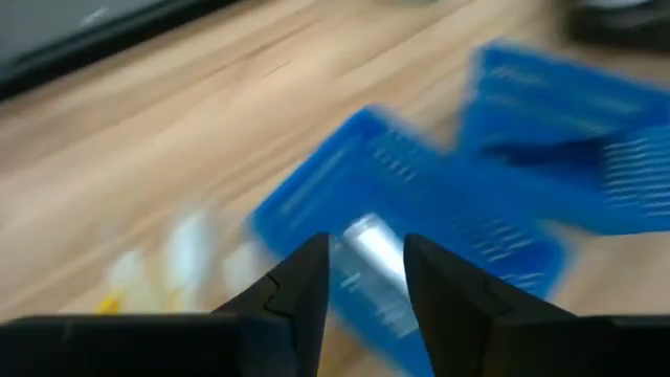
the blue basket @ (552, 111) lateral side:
Right.
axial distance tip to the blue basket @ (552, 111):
0.196 m.
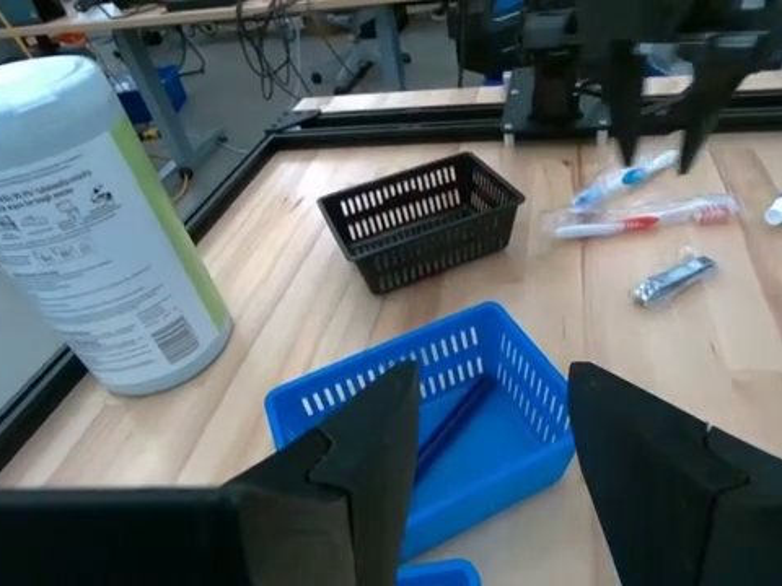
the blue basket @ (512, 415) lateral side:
Right.
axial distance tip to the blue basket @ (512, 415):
0.197 m.
